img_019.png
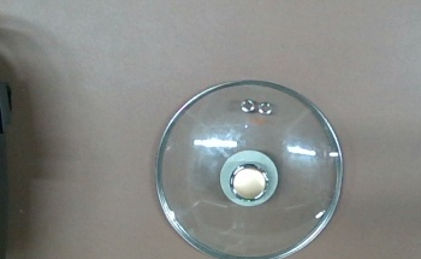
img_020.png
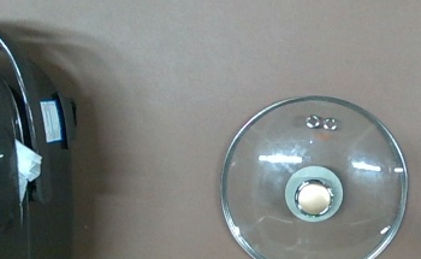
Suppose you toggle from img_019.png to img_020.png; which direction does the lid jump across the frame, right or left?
right
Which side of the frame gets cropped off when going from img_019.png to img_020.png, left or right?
right
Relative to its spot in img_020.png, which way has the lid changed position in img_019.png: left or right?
left
